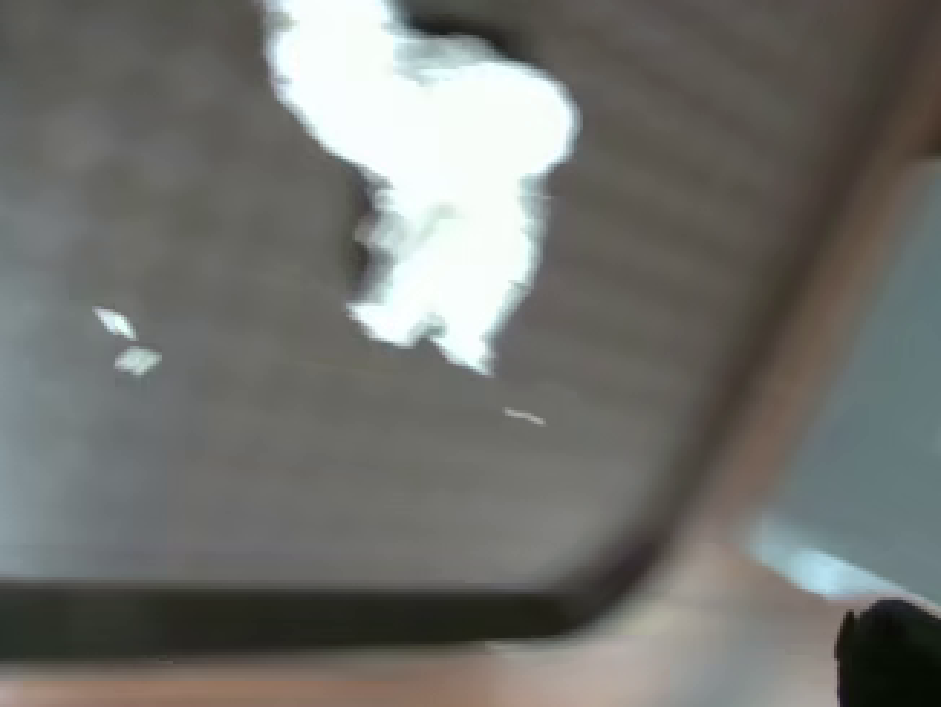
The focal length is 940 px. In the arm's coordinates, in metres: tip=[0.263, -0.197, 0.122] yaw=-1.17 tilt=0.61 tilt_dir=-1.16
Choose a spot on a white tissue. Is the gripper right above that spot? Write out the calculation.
White tissue: at (440, 116)
Where the gripper would land: (43, 270)
Error right in the picture ≈ 0.080 m
Error up in the picture ≈ 0.025 m
Picture right, in the arm's axes = (cos(yaw), sin(yaw)) = (cos(-1.17), sin(-1.17)) = (0.390, -0.921)
Picture up, in the arm's axes = (-sin(yaw), cos(yaw)) = (0.921, 0.390)
Move = error right × picture right + error up × picture up = 0.080 × (0.390, -0.921) + 0.025 × (0.921, 0.390) = (0.054, -0.064) m
Goal = tip + move = (0.263, -0.197) + (0.054, -0.064) = (0.317, -0.261) m
Length of the move = √(0.054² + (-0.064)²) = 0.084 m
Lined up (within 0.02 m)? 0.084 ≥ 0.02, so no
